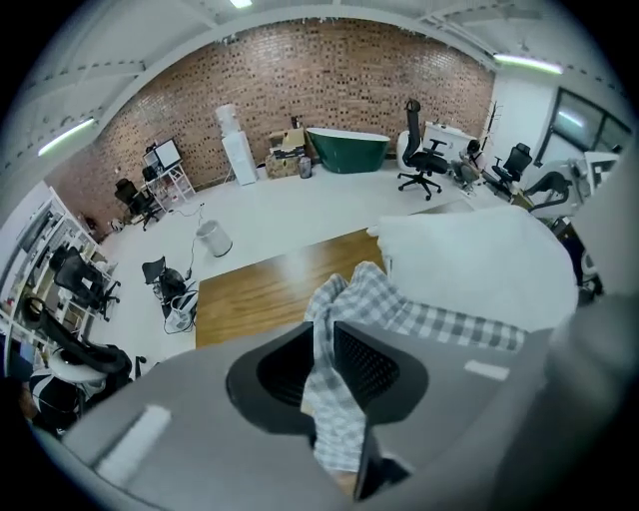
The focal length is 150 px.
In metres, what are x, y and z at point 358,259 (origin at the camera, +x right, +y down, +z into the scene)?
(0.089, 0.027, 0.362)

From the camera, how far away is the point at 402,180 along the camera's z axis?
2043mm

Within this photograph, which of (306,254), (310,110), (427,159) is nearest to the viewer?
(306,254)

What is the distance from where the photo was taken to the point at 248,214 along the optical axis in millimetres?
1785

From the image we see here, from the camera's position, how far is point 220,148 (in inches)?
81.91

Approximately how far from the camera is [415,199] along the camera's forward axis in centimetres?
172.5

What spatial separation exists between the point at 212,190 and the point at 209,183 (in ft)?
0.80

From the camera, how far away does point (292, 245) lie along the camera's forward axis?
1396 mm

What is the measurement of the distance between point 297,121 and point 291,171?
2.709ft

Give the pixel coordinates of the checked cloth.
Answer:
(345, 398)

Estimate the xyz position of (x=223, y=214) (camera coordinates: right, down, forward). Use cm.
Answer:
(-136.4, -47.9, 184.6)

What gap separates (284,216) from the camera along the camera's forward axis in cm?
168.2

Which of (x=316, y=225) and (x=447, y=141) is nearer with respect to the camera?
(x=316, y=225)

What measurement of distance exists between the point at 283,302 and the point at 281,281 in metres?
0.05

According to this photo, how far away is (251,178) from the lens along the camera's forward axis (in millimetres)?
2260

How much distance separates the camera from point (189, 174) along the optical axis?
87.84 inches

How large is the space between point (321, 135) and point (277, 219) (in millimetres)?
1346

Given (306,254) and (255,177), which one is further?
(255,177)

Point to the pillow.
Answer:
[479, 264]

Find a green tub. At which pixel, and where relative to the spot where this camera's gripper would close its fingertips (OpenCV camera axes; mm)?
(347,150), offset (362, -1483, 1846)
